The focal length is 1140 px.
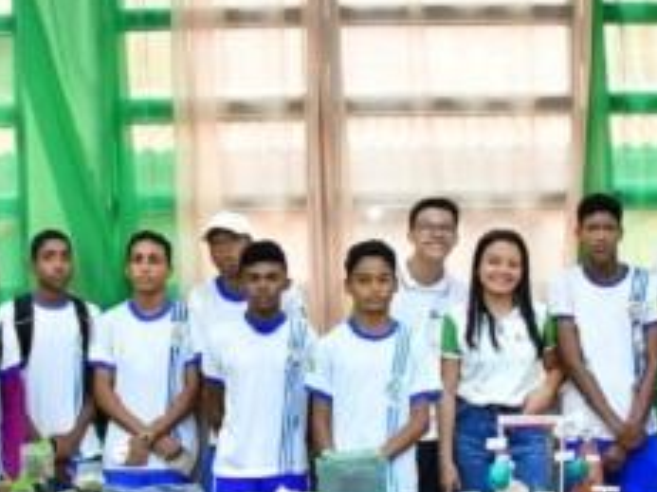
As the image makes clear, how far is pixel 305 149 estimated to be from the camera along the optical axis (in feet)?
14.1

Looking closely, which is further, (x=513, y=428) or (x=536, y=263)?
(x=536, y=263)

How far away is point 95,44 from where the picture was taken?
4.30 meters

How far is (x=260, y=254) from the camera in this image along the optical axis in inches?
140

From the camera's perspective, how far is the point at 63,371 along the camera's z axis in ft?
12.7

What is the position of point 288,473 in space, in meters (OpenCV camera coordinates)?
(-0.13, 0.73, 3.63)

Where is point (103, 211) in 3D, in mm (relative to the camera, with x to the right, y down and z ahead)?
(-821, -120, 4251)

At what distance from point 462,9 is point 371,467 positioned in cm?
198

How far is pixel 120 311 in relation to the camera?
3.85m

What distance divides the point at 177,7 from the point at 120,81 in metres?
0.34

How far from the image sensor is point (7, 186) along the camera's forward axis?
4352mm

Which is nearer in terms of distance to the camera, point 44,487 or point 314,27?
point 44,487

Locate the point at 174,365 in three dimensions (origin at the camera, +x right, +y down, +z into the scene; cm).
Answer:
(-51, 40, 380)

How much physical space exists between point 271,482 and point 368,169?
1.30 metres

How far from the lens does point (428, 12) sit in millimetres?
4330

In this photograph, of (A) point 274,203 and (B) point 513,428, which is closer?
(B) point 513,428

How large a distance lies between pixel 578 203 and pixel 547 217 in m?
0.16

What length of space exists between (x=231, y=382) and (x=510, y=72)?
1607 millimetres

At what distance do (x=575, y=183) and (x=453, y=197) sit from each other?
45 cm

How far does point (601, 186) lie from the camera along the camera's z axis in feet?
13.8

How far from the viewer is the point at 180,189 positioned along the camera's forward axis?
429 centimetres
